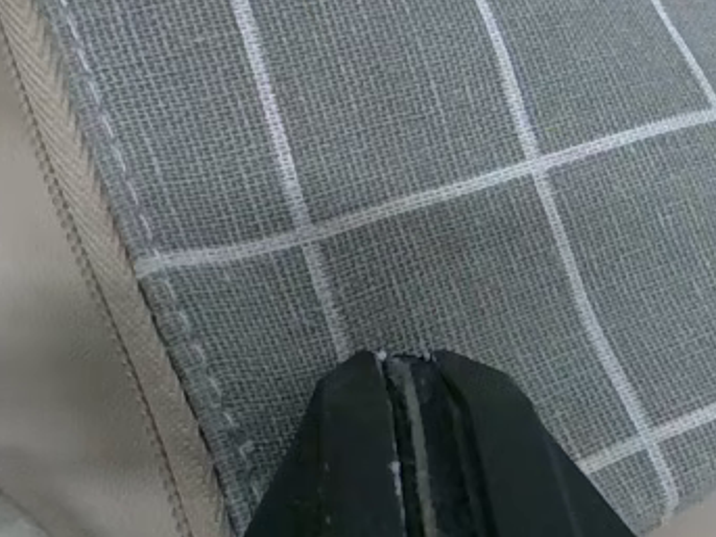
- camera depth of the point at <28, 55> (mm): 96
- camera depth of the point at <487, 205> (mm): 112
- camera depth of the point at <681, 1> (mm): 144
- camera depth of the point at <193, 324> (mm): 90
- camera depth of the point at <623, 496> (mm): 103
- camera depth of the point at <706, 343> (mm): 118
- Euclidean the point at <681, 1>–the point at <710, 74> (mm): 15
